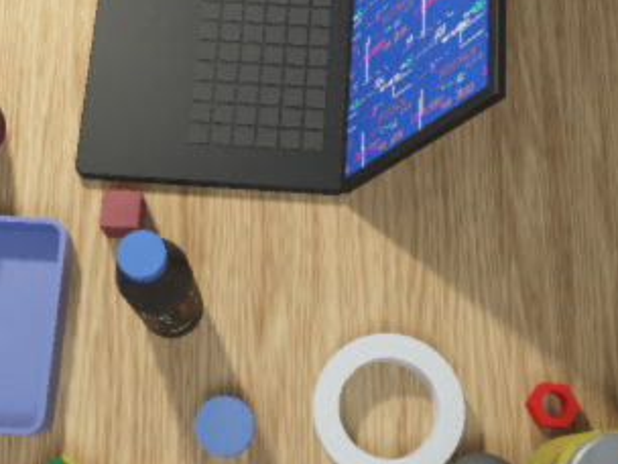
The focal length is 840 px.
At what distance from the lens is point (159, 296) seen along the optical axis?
53.9 centimetres

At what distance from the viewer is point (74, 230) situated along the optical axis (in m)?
0.680

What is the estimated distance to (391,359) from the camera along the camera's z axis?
0.644 m

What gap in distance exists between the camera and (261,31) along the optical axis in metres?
0.725

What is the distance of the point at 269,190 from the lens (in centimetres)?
69.2

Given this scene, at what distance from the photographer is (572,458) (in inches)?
21.88

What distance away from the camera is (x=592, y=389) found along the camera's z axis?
0.660 metres

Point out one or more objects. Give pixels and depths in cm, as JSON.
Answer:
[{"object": "nut", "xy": [566, 406], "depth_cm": 64.6}, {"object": "bottle", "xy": [159, 283], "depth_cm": 53.0}]

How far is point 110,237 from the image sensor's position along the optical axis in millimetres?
677
